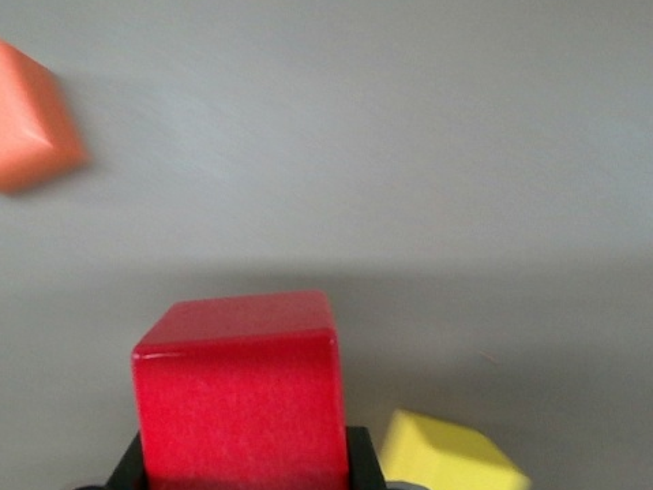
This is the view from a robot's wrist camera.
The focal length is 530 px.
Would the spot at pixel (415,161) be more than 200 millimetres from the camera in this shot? Yes.
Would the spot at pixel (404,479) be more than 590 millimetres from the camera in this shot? No.
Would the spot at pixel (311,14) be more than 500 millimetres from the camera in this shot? No.
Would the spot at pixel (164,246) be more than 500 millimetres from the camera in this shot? No.
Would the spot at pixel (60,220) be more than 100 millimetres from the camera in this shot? Yes.
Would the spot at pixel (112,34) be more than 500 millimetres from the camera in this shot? No.
